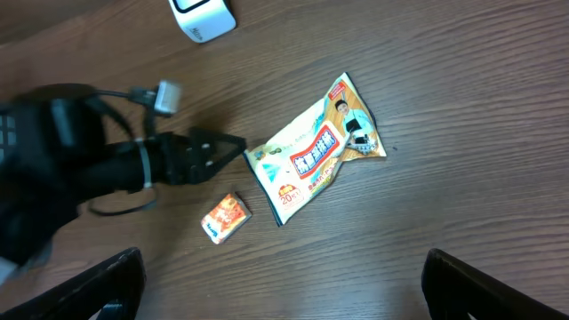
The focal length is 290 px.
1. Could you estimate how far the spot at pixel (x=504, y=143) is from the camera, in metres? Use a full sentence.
The camera is separated from the spot at pixel (x=504, y=143) by 0.39 metres.
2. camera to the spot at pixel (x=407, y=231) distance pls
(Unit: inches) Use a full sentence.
The distance from the camera to the spot at pixel (x=407, y=231) is 16 inches.
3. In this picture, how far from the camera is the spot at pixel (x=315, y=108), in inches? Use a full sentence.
The z-distance from the camera to the spot at pixel (x=315, y=108) is 18 inches.
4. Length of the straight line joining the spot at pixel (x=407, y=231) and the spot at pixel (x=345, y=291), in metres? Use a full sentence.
The segment joining the spot at pixel (x=407, y=231) and the spot at pixel (x=345, y=291) has a length of 0.13 metres.
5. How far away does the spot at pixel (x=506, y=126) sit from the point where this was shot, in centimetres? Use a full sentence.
In this image, the depth of the spot at pixel (x=506, y=126) is roughly 39 centimetres.
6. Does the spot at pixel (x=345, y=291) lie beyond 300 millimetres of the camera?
yes
